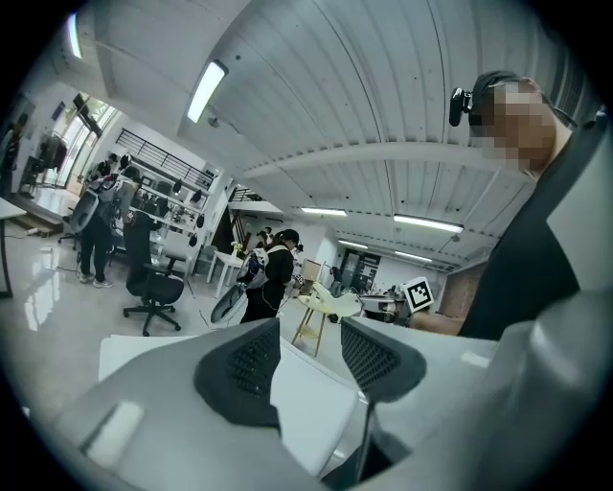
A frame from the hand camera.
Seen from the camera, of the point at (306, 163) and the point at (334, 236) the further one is the point at (334, 236).
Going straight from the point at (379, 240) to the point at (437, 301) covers two hundred eighty-seven centimetres.
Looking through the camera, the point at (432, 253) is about three hundred sixty-seven centimetres away.
